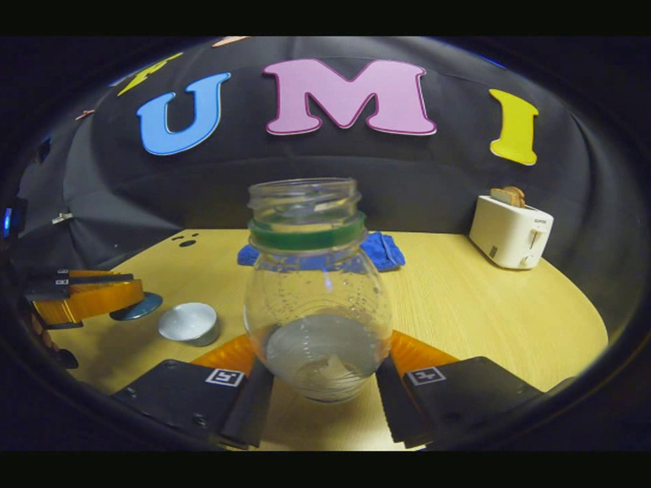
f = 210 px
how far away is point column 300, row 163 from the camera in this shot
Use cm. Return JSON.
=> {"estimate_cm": 42.8}
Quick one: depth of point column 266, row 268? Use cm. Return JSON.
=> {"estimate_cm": 7.7}
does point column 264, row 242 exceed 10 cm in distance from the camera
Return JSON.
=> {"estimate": false}
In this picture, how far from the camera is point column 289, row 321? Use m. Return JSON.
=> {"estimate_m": 0.074}
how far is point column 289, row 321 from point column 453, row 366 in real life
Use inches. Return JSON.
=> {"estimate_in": 3.2}
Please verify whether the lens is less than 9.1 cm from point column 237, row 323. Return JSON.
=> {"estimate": false}
